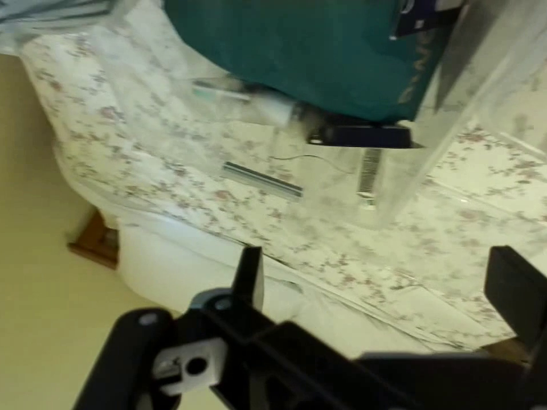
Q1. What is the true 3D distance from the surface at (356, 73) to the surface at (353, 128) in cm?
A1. Straight line: 8.6 centimeters.

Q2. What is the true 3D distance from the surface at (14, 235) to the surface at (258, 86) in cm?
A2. Straight line: 135.8 centimeters.

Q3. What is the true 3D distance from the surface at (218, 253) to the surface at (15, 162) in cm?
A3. Straight line: 73.2 centimeters.

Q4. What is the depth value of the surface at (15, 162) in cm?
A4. Looks like 142.9 centimeters.

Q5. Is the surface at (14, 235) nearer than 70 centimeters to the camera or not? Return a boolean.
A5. False

